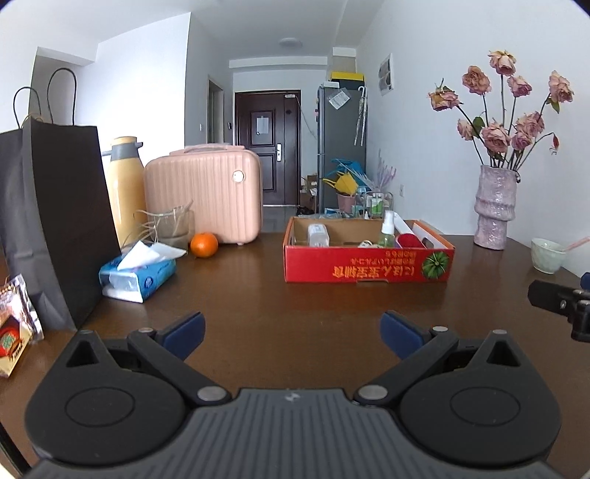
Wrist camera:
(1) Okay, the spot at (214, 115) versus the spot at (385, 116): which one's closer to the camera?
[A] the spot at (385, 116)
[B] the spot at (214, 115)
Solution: [A] the spot at (385, 116)
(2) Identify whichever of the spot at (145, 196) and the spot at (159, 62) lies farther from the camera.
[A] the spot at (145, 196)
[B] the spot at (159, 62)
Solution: [B] the spot at (159, 62)
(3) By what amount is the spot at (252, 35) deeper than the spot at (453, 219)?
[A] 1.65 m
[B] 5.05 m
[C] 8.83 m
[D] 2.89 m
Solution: [A] 1.65 m
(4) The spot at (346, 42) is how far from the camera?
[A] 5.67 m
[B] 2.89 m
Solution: [B] 2.89 m
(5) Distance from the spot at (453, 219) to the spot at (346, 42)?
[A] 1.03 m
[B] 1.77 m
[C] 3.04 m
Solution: [C] 3.04 m
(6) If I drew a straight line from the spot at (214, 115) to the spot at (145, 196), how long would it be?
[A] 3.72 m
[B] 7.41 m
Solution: [A] 3.72 m
